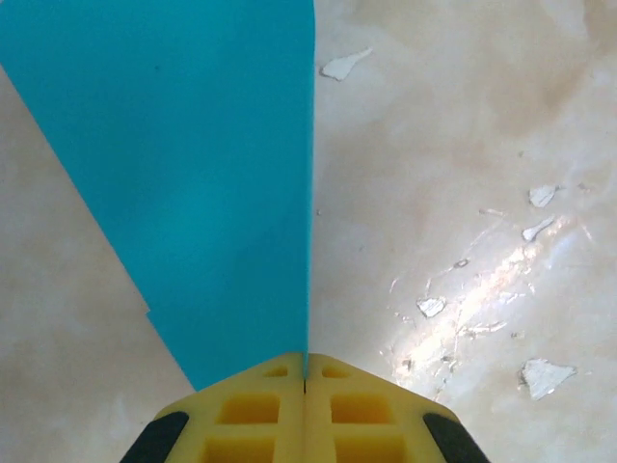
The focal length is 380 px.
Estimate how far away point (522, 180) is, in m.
0.12
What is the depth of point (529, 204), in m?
0.12
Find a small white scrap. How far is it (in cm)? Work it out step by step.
Position in the image: (541, 375)
Edges: (540, 359), (555, 387)
Size in the image = sqrt((555 - 540)**2 + (387 - 359)**2) = 32 px
True size ~ 1.0 cm
Distance from the camera = focal length * true size / size in the image = 380 * 1.0 / 32 = 11.9 cm
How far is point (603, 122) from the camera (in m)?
0.11
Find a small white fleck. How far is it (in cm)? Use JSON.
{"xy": [431, 306], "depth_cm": 11.8}
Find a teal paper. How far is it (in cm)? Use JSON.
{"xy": [172, 106], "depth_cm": 11.4}
